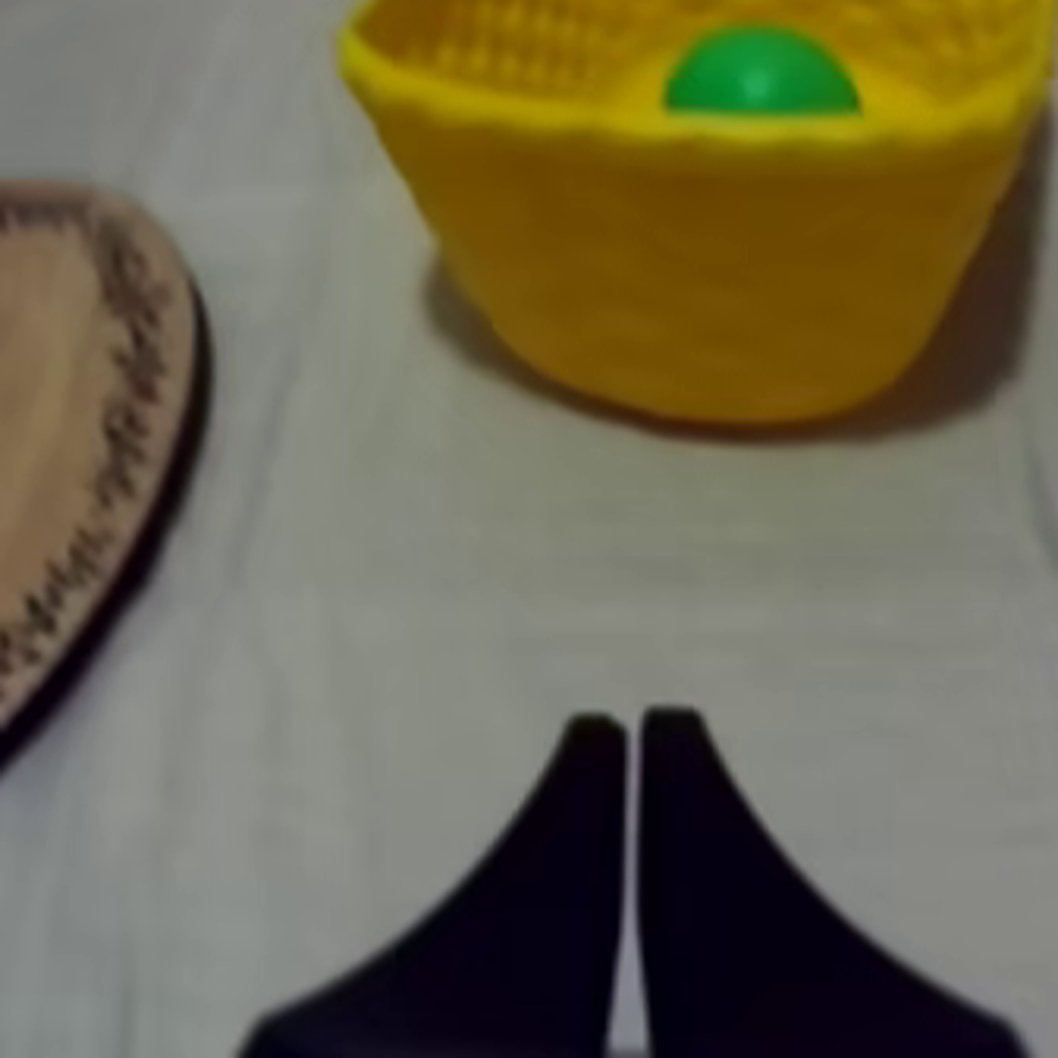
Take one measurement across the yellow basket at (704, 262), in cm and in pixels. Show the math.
True span ≈ 15.3 cm
Edge pixels: (387, 150), (1021, 150)
Apparent span = 1021 - 387 = 634 px
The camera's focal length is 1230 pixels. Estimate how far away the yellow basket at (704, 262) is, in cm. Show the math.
Distance = focal length × true span / apparent span = 1230 × 15.3 / 634 = 29.7 cm
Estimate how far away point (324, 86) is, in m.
0.474
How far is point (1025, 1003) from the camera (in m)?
0.231
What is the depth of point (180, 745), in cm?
28.4
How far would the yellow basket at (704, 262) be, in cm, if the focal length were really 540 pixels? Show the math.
Distance = focal length × true span / apparent span = 540 × 15.3 / 634 = 13.0 cm
